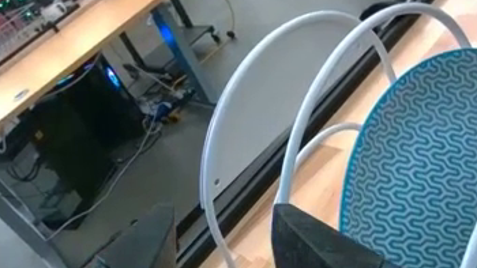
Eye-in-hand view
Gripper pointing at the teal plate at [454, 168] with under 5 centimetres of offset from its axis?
No.

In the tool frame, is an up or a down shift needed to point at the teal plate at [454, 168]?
Down.

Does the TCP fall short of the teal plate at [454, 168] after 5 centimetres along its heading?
Yes.

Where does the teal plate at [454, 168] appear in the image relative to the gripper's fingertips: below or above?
Above.

